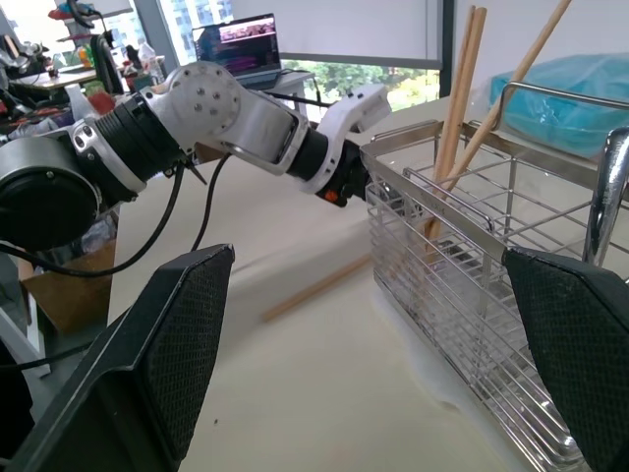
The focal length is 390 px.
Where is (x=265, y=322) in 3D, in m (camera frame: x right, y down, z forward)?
(-0.039, 0.079, 0.353)

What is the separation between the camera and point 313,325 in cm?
34.3

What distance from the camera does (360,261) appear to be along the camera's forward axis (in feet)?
1.338

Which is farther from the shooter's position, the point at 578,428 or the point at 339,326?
the point at 339,326

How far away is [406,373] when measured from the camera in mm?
290

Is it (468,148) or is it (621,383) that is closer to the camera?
(621,383)

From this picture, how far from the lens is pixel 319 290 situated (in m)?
0.379

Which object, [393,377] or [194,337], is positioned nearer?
[194,337]

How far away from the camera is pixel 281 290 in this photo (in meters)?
0.387

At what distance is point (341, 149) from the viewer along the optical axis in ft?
1.136

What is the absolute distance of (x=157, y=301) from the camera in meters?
0.067

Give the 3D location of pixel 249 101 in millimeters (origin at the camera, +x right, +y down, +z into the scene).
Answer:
(-47, -107, 309)

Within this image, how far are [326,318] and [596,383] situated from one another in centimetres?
28.8

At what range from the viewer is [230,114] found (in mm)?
303

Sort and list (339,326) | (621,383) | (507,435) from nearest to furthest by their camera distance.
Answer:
1. (621,383)
2. (507,435)
3. (339,326)

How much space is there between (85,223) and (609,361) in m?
0.305

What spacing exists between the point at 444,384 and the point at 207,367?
0.241m

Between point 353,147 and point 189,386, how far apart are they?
1.018 ft

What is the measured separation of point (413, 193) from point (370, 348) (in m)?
0.138

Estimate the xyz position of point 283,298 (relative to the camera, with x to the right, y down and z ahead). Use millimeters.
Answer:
(-24, 61, 377)

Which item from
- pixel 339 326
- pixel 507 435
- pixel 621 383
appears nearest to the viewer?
pixel 621 383

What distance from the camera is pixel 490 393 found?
0.241 metres

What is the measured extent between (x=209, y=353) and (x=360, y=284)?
30.8 cm
